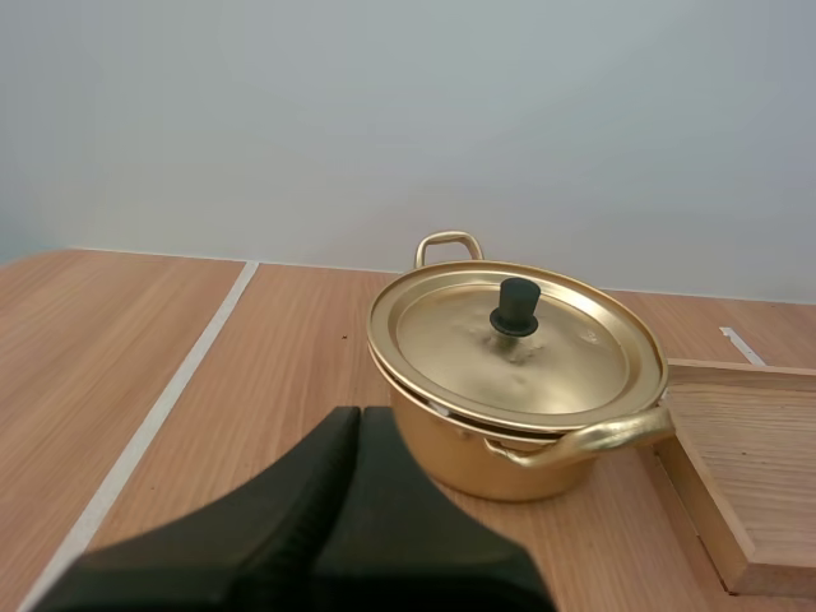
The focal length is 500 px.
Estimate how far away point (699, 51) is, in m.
0.388
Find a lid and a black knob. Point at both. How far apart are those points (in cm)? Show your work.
Lid: pixel (517, 347), depth ≈ 27.0 cm
Black knob: pixel (514, 319), depth ≈ 27.7 cm
Difference across the image ≈ 1.5 cm
Depth difference = 27.7 − 27.0 = 0.7 cm
Distance = √(difference across the image² + depth difference²) = √(1.5² + 0.7²) = 1.7 cm
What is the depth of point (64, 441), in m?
0.282
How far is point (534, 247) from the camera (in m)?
0.481
